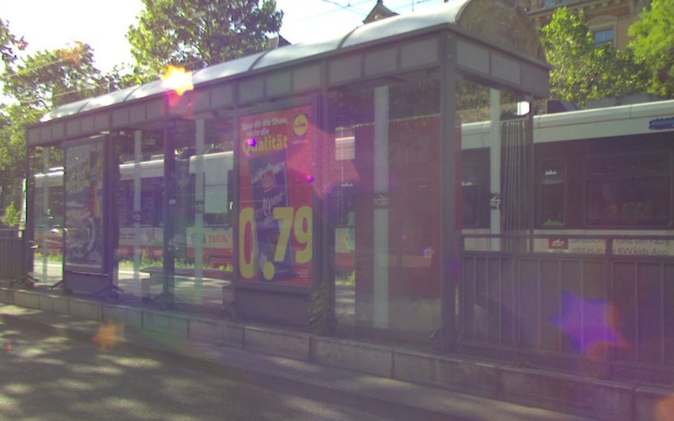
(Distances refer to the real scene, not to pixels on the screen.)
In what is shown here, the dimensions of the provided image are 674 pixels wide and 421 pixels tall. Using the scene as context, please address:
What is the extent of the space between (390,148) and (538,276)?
1.79m

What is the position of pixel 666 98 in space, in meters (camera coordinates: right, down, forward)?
(5.55, -1.82, 10.98)

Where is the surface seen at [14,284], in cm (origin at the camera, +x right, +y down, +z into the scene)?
(-527, 118, 1127)

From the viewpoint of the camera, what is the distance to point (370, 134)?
613 centimetres

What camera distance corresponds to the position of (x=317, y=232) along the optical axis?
629 centimetres

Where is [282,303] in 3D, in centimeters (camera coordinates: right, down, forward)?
(-53, 90, 669)

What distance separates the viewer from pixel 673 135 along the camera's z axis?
10494mm

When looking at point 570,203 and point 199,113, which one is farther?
point 570,203

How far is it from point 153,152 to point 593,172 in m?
8.66

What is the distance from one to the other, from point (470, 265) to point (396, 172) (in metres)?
1.18

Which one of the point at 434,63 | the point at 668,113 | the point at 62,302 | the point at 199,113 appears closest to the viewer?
the point at 434,63

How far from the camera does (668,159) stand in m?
10.5

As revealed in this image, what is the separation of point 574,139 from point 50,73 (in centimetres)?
5223

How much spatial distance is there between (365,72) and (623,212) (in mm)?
7633

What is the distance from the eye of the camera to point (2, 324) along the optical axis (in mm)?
9902

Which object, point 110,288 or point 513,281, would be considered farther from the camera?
point 110,288

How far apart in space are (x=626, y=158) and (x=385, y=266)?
686 cm

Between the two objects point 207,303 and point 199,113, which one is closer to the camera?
point 199,113

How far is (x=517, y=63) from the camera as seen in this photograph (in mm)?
6139

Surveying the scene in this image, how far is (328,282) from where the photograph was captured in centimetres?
628

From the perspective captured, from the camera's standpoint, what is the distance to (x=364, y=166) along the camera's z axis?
6.20 meters

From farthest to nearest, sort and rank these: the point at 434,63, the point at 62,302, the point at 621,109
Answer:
the point at 621,109, the point at 62,302, the point at 434,63

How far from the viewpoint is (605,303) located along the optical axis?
4395 millimetres
